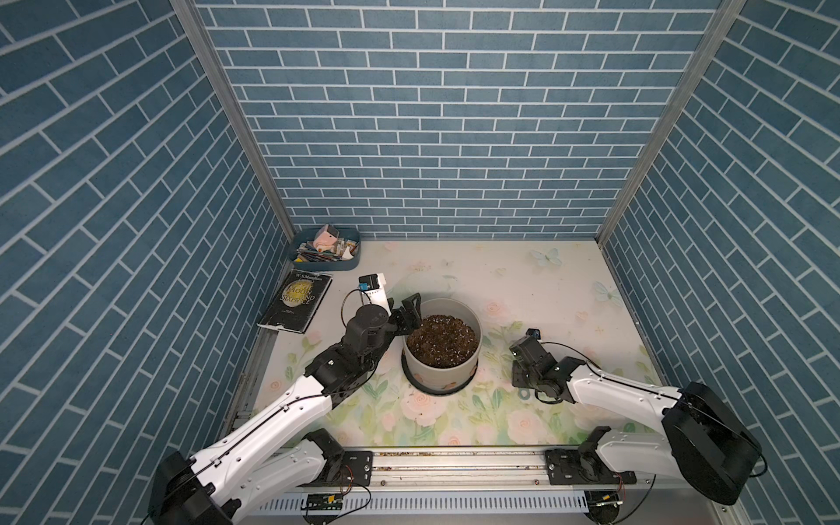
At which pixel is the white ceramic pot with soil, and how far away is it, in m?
(444, 354), 0.827 m
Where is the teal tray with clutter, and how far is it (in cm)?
(326, 246), 113.0 cm
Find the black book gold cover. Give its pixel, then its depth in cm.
(296, 300), 103.5 cm
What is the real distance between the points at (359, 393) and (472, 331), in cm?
34.7
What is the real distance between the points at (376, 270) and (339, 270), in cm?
13.2
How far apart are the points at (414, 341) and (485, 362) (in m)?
0.224
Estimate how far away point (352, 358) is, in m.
0.565
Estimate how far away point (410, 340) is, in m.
0.856
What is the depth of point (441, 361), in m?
0.818
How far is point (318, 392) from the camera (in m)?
0.504
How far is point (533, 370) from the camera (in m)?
0.704
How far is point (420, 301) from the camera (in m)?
0.723
